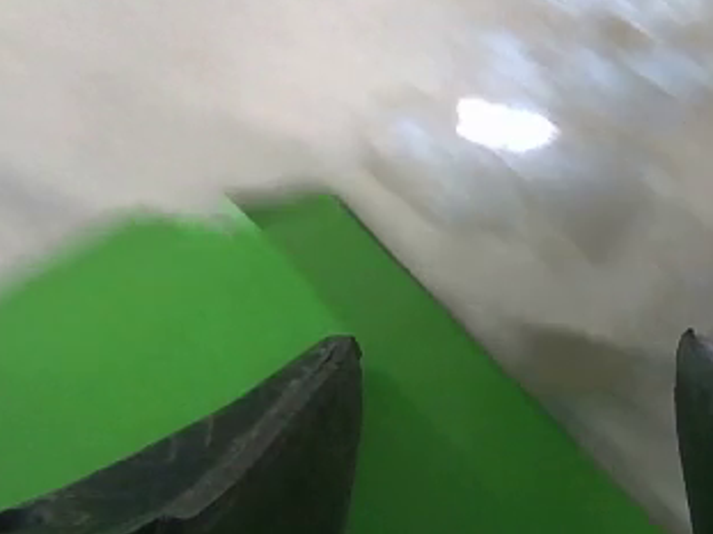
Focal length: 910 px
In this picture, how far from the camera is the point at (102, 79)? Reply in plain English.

Estimated at 8.8 inches.

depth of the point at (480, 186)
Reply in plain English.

About 6.5 inches.

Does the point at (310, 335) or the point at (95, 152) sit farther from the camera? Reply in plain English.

My answer is the point at (95, 152).

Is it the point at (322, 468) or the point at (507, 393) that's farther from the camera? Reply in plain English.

The point at (507, 393) is further.

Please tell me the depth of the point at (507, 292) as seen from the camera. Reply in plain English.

Approximately 6.6 inches.

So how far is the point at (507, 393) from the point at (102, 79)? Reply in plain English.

roughly 4.9 inches

